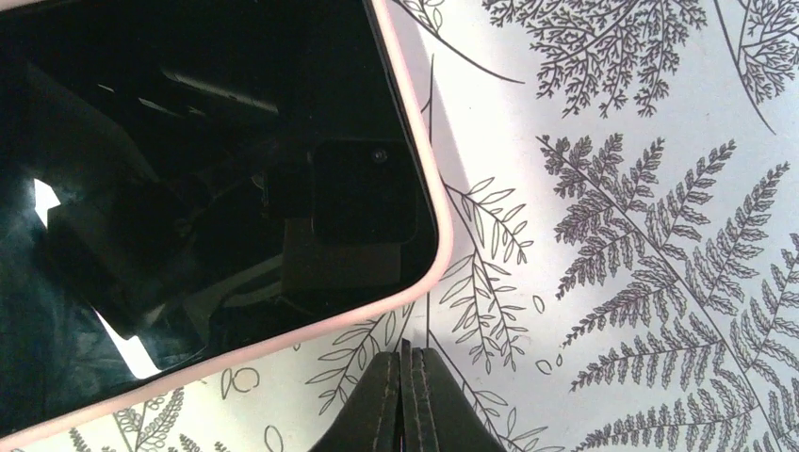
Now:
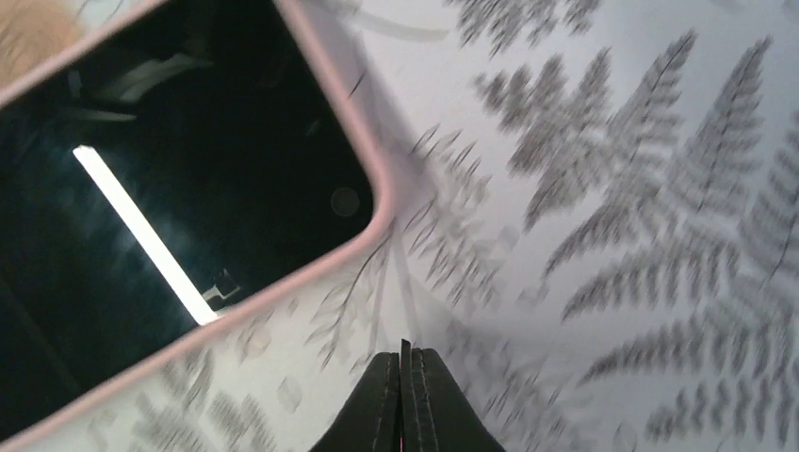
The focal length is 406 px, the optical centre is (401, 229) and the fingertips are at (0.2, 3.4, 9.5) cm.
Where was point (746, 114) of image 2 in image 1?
[756, 228]
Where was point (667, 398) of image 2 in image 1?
out of view
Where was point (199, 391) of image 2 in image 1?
[158, 429]
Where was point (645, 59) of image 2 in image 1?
[691, 158]
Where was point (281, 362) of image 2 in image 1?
[271, 403]
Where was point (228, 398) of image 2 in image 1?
[195, 441]
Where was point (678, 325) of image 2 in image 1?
[665, 408]
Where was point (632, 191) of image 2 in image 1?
[654, 279]
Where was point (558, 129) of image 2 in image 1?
[604, 207]
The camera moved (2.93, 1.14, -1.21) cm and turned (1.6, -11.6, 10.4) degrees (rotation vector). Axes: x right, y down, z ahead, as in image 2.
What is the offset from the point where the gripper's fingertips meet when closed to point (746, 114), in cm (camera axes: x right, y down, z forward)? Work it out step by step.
Match in image 1: (756, 228)
Lens distortion: small
With the camera's turn undone = (756, 228) rotated by (-1.6, 11.6, -10.4) degrees = (927, 152)
Shift in x = 927 − 746 = 181 px
Pixels from centre = 927 − 401 = 526 px
Depth = (focal length × move right − pixels from centre × move ahead) / shift = (406 × 2.93 − 526 × (-1.21)) / 181 = (1189.58 − (-636.46)) / 181 = 1826.04 / 181 = 10.1 cm
Right of the camera = (x − centre x) × depth / focal length = (746 − 401) × 10.1 / 406 = 8.6 cm
Down from the camera = (y − centre y) × depth / focal length = (114 − 229) × 10.1 / 406 = -2.9 cm
From the fingertips = (right, down, depth) − fingertips = (8.6, -2.9, 10.1) − (0.2, 3.4, 9.5) = (8.4, -6.3, 0.6) cm
Between the fingers? no
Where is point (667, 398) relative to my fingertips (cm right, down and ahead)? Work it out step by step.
Match in image 1: out of view, so can't triangulate
Depth ≈ 10.5 cm
Right of the camera = (x − centre x) × depth / focal length = (667 − 401) × 10.5 / 406 = 6.9 cm
Down from the camera = (y − centre y) × depth / focal length = (398 − 229) × 10.5 / 406 = 4.4 cm
From the fingertips = (right, down, depth) − fingertips = (6.9, 4.4, 10.5) − (0.2, 3.4, 9.5) = (6.7, 1.0, 1.0) cm
Between the fingers? no
